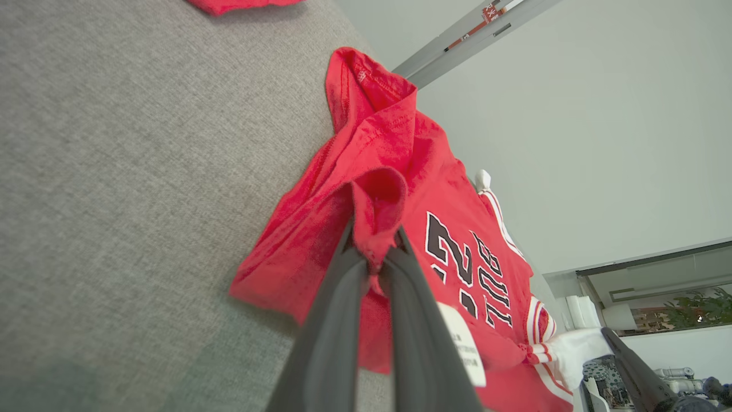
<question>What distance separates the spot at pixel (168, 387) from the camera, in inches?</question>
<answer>3.7</answer>
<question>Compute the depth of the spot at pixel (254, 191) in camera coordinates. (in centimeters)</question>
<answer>13.8</answer>
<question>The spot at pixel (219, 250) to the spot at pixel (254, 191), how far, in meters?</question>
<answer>0.033</answer>
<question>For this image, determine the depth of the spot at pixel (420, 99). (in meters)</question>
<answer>0.682</answer>
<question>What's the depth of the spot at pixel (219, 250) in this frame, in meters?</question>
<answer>0.118</answer>
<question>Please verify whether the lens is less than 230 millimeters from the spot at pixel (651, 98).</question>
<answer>Nope.</answer>
